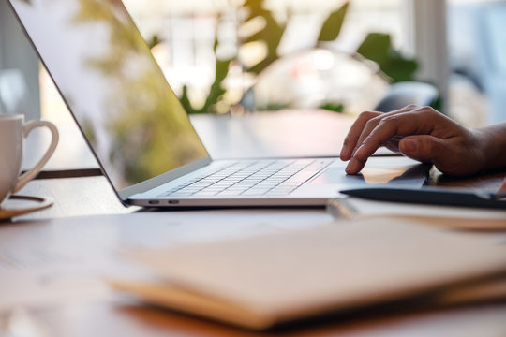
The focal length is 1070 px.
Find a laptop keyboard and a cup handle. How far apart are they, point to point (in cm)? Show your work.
Laptop keyboard: at (251, 179), depth: about 90.3 cm
Cup handle: at (46, 155), depth: about 85.2 cm
Difference across the image: about 16.4 cm
Depth difference = 90.3 - 85.2 = 5.1 cm
Straight-line distance = sqrt(difference across the image^2 + depth difference^2) = sqrt(16.4^2 + 5.1^2) = 17.2 cm
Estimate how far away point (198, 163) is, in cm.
101.0
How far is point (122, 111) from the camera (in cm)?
90.5
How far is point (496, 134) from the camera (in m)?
0.960
